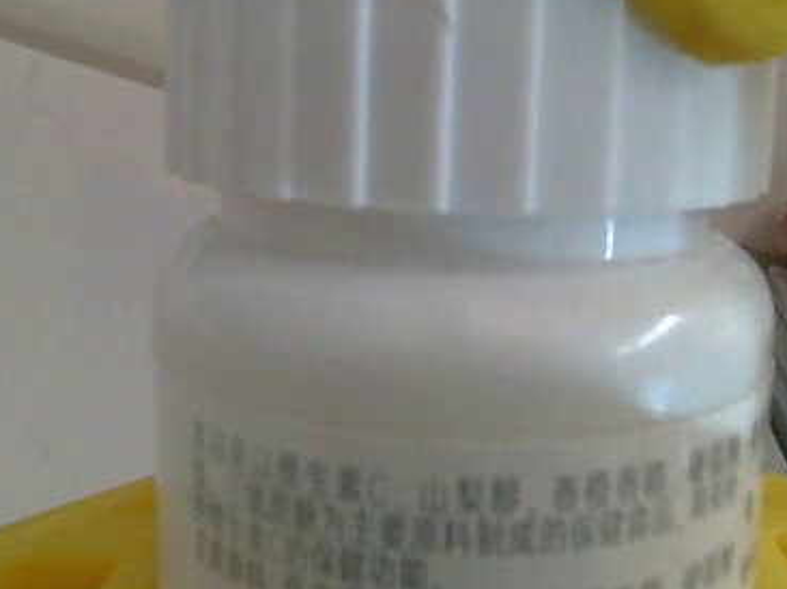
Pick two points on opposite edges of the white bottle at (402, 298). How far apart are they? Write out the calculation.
Actual span ≈ 4.8 cm
Edges: (158, 298), (768, 298)
Span in pixels = 768 - 158 = 610 px
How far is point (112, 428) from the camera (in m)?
0.331
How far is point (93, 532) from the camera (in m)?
0.078
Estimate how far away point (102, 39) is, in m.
0.642
